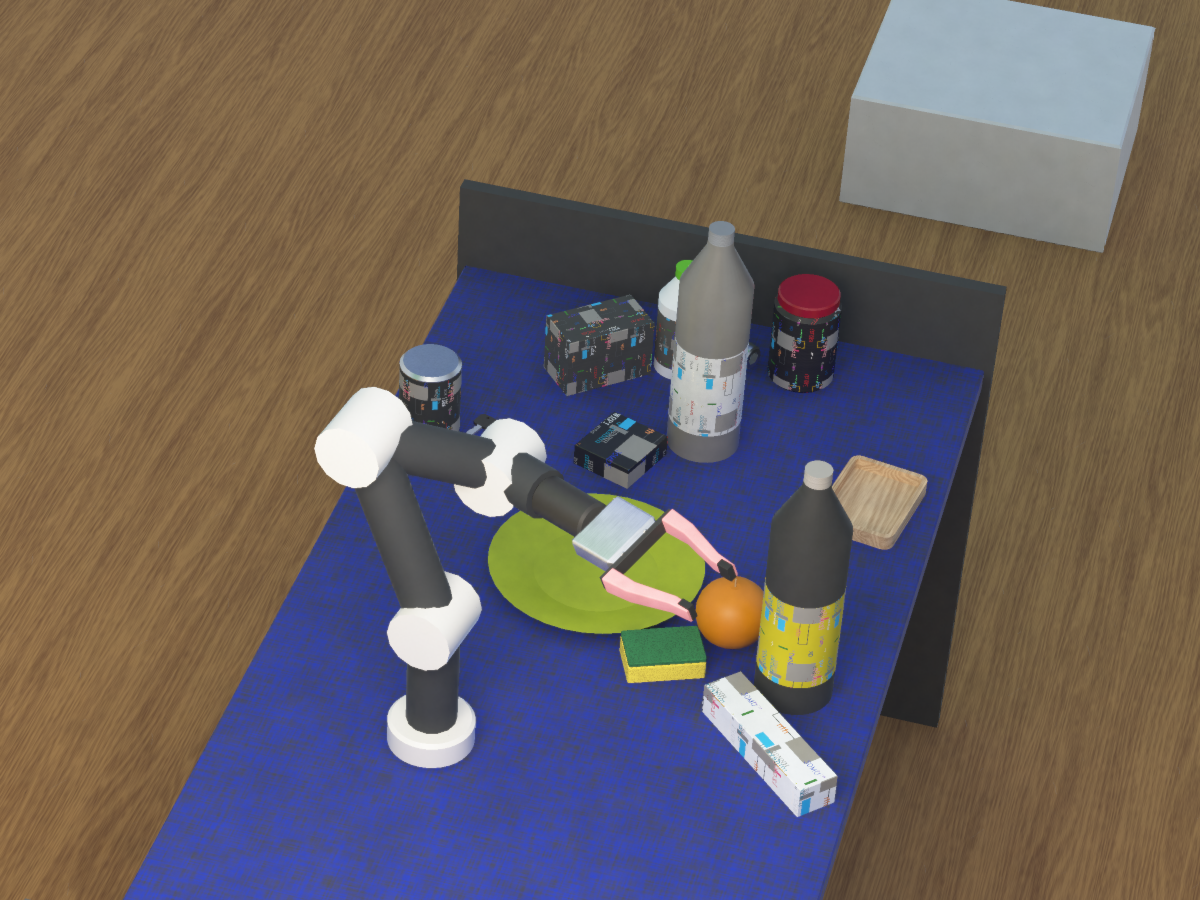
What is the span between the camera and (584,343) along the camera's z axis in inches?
164.04

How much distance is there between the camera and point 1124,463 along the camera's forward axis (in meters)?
5.15

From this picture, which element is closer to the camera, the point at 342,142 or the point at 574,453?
the point at 574,453

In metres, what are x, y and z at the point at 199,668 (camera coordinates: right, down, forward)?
(-0.547, 0.298, 4.680)

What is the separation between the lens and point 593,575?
3.93 meters

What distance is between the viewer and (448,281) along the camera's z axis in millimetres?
5427

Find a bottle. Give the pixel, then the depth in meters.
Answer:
(804, 596), 3.666 meters

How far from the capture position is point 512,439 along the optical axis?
141.23 inches

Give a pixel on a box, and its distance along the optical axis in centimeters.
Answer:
(620, 450), 407.9 centimeters

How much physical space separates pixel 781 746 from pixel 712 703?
0.351ft

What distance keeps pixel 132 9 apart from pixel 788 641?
2.71 meters

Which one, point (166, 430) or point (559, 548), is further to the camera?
point (166, 430)

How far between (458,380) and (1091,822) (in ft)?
3.63

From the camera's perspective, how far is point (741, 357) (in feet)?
13.26

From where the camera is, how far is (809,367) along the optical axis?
4.21 meters

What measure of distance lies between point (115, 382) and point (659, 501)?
1.39m

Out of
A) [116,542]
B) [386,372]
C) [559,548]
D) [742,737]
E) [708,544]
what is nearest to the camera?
[708,544]

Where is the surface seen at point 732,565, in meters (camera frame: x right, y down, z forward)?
(0.132, 0.115, 3.424)

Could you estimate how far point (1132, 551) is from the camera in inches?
196.34
